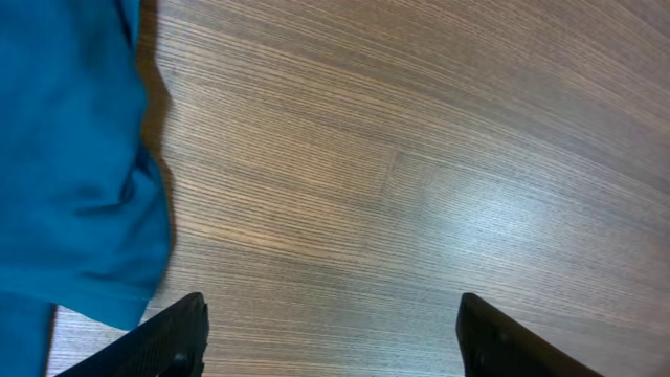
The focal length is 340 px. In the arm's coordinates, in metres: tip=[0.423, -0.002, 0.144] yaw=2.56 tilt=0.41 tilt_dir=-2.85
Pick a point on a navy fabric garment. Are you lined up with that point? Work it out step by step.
Navy fabric garment: pixel (85, 224)
Going straight down, the gripper lands at: (275, 205)
Error right in the image ≈ -0.108 m
Error up in the image ≈ -0.001 m
Image right, in the arm's axes = (cos(yaw), sin(yaw)) = (cos(2.56), sin(2.56)) = (-0.836, 0.549)
Image up, in the arm's axes = (-sin(yaw), cos(yaw)) = (-0.549, -0.836)
Move = error right × image right + error up × image up = -0.108 × (-0.836, 0.549) + (-0.001) × (-0.549, -0.836) = (0.091, -0.058) m
New position = tip + move = (0.423, -0.002) + (0.091, -0.058) = (0.514, -0.060) m
Length of the move = √(0.091² + (-0.058)²) = 0.108 m
Lined up (within 0.02 m)? 0.108 ≥ 0.02, so no
